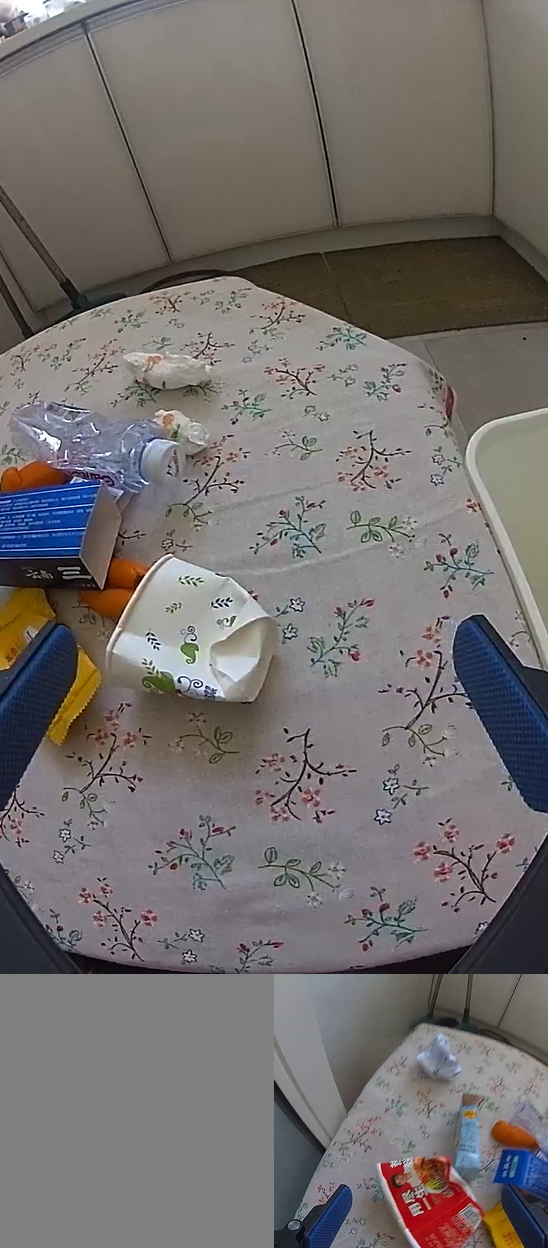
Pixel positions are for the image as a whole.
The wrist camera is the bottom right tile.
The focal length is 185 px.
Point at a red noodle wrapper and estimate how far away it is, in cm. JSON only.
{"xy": [434, 1209], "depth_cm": 19.5}
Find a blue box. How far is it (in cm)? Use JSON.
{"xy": [535, 1176], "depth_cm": 21.9}
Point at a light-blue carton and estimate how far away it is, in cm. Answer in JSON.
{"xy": [468, 1144], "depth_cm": 23.0}
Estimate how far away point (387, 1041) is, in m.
0.576
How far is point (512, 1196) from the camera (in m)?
0.093
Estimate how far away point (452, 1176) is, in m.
0.211
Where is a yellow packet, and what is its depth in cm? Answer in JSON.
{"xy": [508, 1242], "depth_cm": 21.3}
